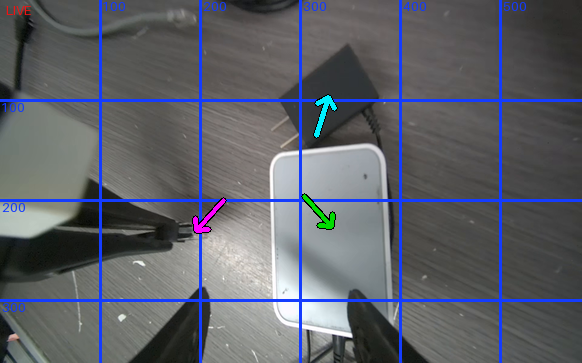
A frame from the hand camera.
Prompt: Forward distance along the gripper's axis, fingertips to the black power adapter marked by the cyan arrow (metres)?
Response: approx. 0.069m

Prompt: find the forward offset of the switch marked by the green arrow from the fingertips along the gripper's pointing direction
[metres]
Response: approx. 0.037m

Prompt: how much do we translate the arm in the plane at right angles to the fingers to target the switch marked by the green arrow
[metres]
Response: right 0.033m, then up 0.011m

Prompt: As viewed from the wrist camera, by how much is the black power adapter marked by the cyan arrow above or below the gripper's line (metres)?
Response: up 0.076m

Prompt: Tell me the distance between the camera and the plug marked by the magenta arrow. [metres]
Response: approx. 0.145m

